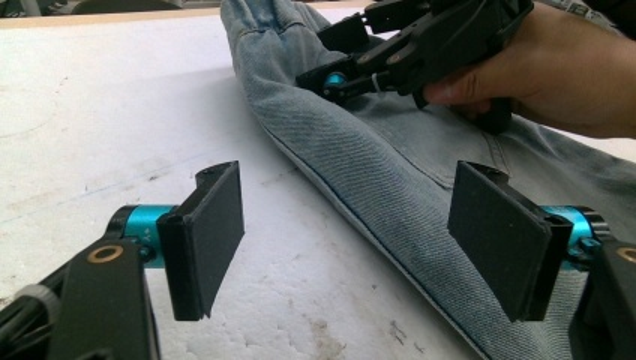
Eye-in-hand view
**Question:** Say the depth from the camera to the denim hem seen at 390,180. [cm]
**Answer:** The depth is 16.0 cm.

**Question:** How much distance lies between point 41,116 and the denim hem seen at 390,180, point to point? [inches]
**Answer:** approx 7.9 in

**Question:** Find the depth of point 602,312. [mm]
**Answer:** That's 65 mm.

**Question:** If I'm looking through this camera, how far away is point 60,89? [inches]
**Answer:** The depth is 8.2 in.

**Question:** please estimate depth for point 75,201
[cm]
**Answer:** Roughly 14.9 cm.

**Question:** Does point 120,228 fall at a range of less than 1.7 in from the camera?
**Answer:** no

